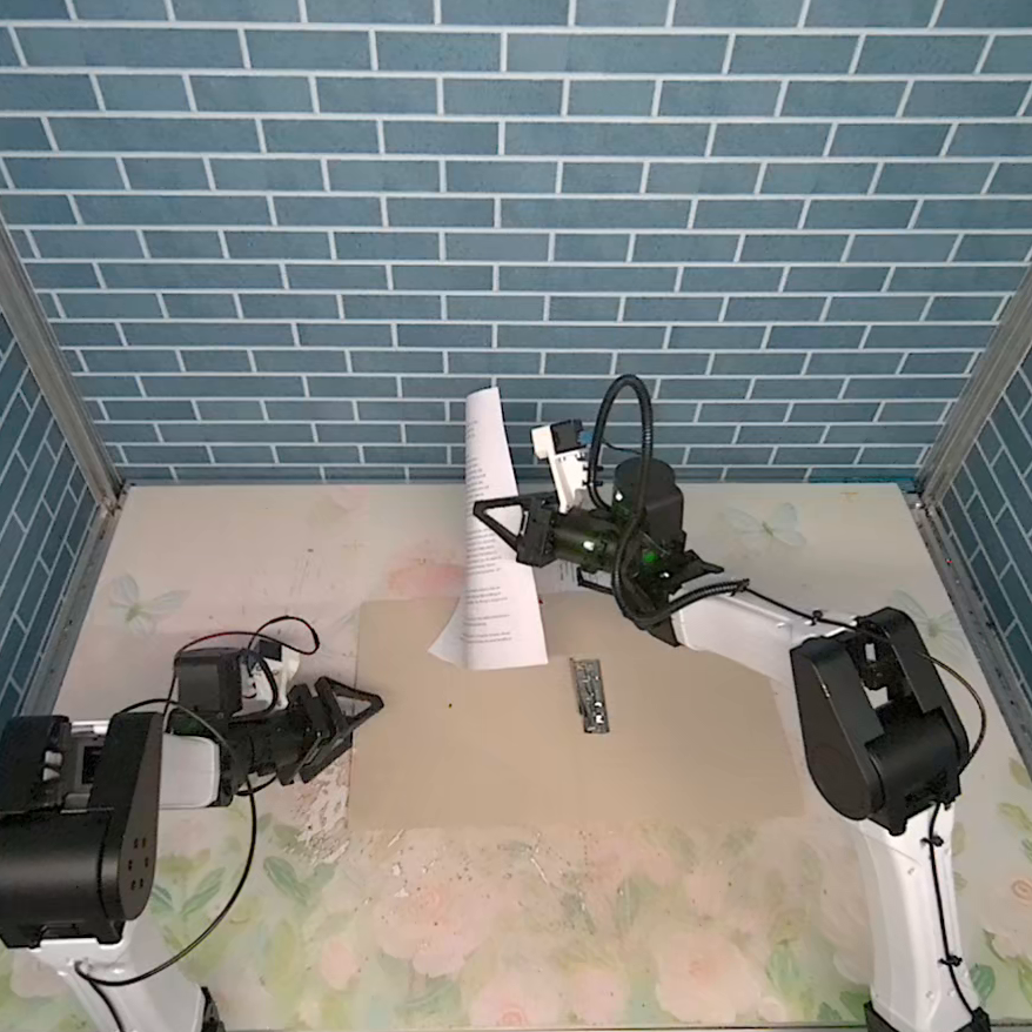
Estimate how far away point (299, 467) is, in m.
1.268
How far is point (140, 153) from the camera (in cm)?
91.3
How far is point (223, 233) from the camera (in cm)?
98.3
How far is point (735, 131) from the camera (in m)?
0.898
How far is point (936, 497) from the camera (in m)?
1.279
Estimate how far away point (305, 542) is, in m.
1.185
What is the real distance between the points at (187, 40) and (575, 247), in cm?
44.4
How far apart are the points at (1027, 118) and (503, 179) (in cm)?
54.4
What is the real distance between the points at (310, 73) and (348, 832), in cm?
77.0
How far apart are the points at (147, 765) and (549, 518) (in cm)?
45.0
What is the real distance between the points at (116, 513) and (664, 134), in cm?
87.6
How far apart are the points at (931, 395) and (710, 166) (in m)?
0.474
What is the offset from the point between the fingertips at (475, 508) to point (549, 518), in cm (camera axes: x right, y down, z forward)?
7.4, 1.6, -8.3
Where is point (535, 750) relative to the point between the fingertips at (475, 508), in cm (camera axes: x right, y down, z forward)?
6.6, 26.6, 1.9
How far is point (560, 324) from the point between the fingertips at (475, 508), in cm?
29.3
